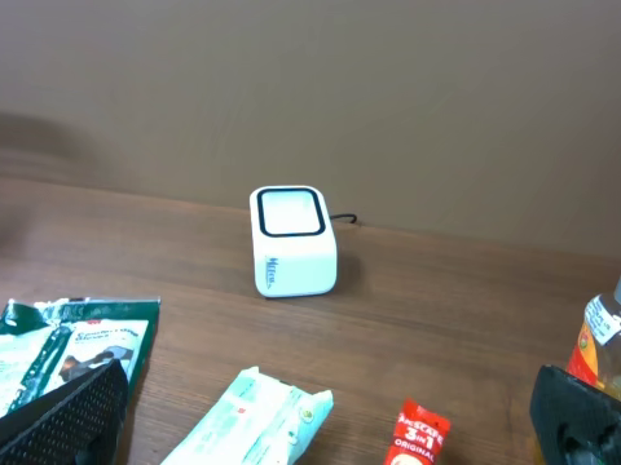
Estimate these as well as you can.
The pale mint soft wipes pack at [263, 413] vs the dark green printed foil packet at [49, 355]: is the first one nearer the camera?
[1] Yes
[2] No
[1]
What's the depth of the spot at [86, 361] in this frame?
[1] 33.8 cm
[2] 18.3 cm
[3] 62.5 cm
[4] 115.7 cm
[1]
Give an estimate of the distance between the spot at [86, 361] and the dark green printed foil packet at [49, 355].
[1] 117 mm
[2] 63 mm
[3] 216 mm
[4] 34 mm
[4]
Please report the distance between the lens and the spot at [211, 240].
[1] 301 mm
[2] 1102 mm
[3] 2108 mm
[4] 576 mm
[4]
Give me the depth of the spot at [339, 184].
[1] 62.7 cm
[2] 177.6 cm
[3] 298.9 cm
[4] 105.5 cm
[1]
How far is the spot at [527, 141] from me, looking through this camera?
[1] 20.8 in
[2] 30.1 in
[1]
